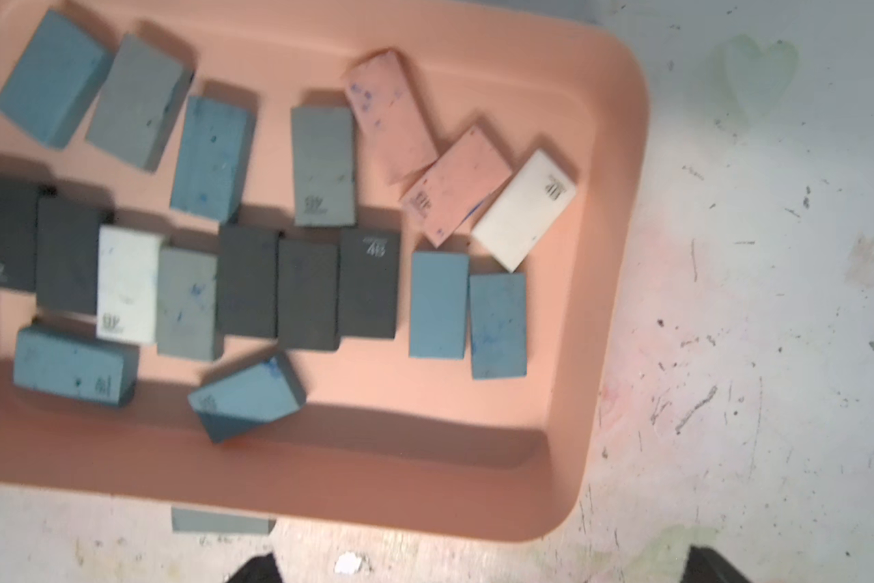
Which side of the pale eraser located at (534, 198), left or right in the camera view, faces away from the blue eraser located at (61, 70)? right
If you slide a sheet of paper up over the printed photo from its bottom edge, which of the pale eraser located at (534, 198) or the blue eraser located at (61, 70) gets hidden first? the pale eraser
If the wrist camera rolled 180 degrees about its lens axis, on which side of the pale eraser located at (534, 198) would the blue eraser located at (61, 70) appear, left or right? right
